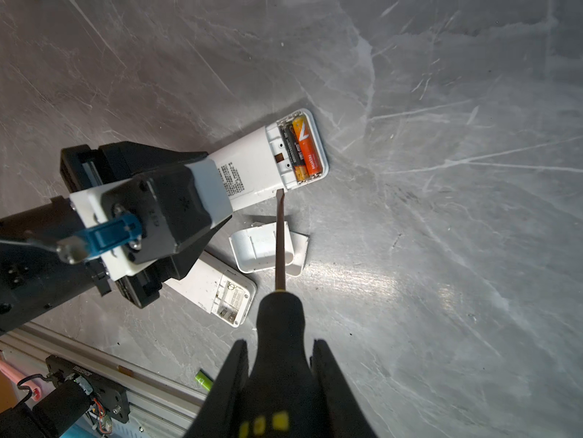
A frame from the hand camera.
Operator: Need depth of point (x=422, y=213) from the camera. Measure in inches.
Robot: 7.6 inches
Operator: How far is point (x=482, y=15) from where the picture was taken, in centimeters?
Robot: 15.2 centimeters
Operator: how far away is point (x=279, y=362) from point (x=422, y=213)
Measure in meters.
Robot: 0.163 meters
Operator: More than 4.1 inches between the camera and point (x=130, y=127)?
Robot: yes
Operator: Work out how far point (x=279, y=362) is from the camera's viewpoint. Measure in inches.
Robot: 2.9 inches
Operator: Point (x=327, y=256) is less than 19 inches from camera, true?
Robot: yes
